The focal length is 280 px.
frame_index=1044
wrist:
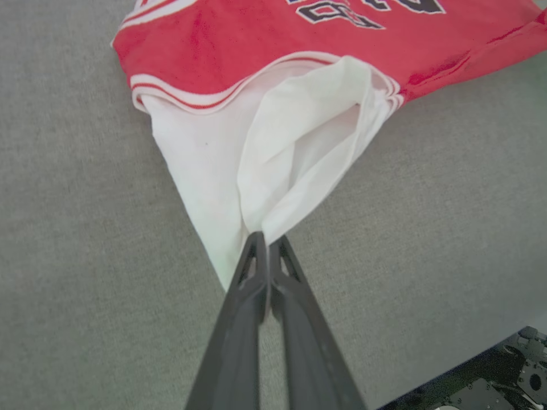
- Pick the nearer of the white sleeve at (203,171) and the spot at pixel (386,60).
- The white sleeve at (203,171)
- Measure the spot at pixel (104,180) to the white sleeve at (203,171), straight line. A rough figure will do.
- 87 millimetres
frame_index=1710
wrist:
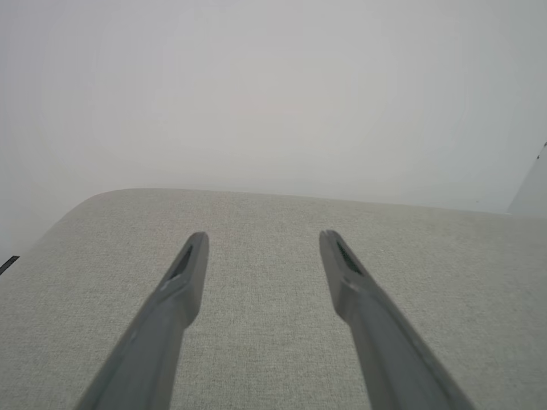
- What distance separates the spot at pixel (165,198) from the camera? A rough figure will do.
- 467 millimetres
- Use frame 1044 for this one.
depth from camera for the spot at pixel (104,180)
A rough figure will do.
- 195 millimetres
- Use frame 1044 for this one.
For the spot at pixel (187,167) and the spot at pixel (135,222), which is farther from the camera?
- The spot at pixel (135,222)
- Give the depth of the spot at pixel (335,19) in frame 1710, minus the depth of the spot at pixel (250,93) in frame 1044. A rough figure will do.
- 333 millimetres
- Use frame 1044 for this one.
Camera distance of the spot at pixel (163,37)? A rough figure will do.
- 188 millimetres
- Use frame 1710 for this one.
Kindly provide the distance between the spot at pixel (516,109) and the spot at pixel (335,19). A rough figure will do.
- 495 millimetres
